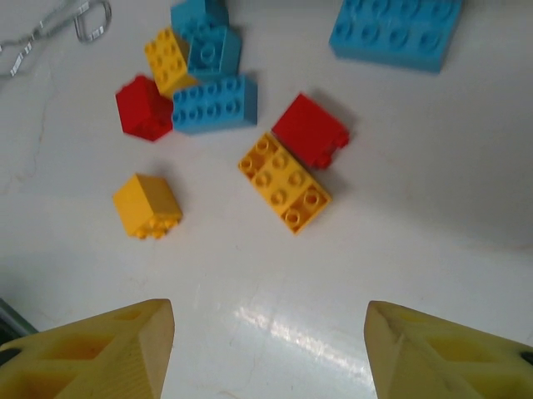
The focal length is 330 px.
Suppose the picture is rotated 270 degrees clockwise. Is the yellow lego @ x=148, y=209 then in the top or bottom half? bottom
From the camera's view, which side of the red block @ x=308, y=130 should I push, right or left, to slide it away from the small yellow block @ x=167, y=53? left
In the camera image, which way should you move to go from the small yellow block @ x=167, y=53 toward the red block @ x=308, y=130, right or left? right
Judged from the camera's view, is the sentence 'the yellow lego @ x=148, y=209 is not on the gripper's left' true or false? false
